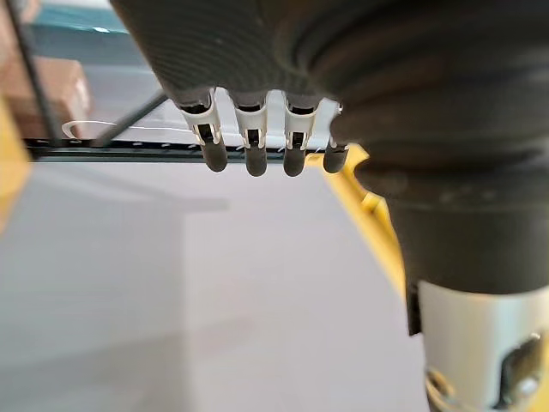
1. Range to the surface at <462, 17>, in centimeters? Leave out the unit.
4.2
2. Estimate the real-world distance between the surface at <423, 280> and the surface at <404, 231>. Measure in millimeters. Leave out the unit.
13
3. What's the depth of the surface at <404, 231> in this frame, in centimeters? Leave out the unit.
6.5
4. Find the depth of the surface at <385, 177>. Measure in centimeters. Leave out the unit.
6.3
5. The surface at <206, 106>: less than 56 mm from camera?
no
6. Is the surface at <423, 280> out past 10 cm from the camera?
no
